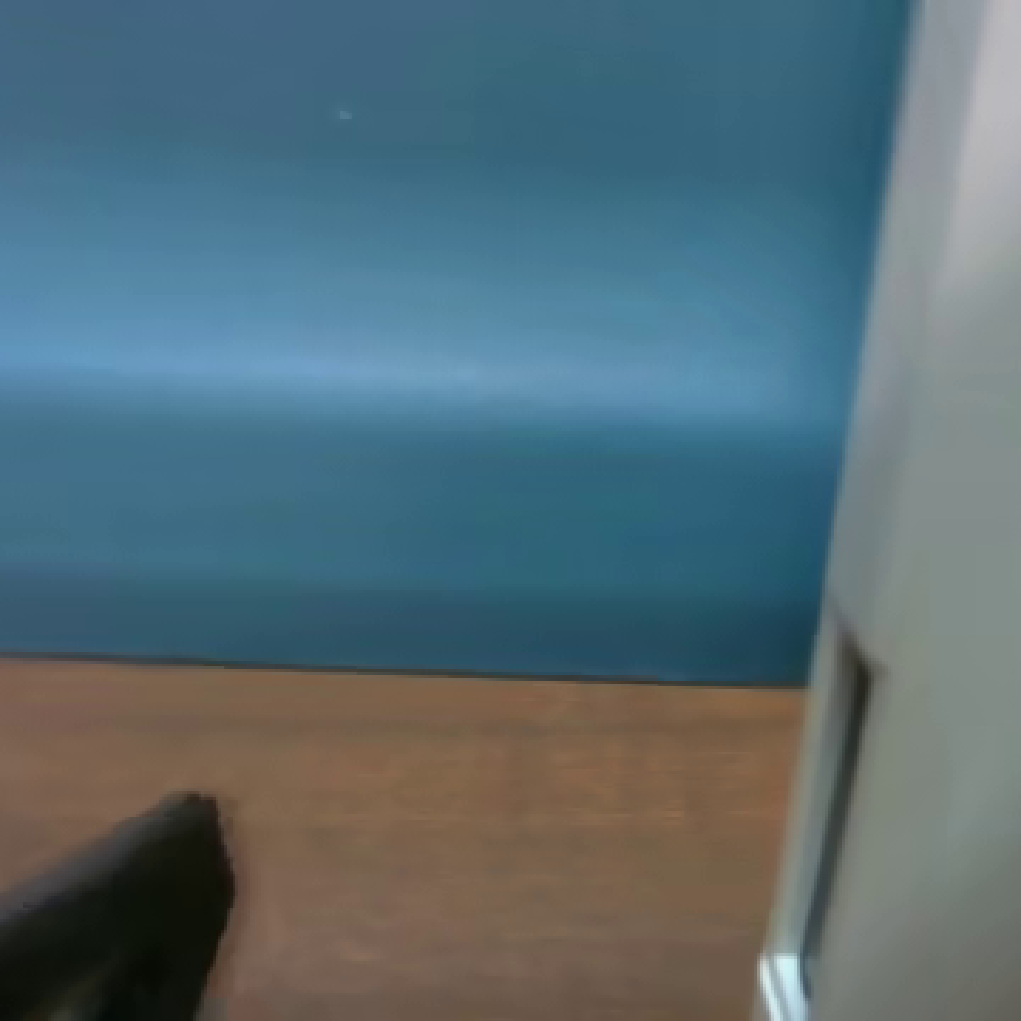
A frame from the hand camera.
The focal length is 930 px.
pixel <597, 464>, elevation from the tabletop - 5 cm
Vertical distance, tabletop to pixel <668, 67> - 21 cm
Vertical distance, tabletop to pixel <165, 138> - 17 cm
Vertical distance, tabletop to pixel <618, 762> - 0 cm
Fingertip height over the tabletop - 18 cm
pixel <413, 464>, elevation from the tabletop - 5 cm
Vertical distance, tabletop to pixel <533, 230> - 15 cm
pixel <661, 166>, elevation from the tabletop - 17 cm
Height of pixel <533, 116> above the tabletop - 19 cm
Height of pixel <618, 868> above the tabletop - 0 cm
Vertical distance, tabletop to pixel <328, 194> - 16 cm
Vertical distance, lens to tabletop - 26 cm
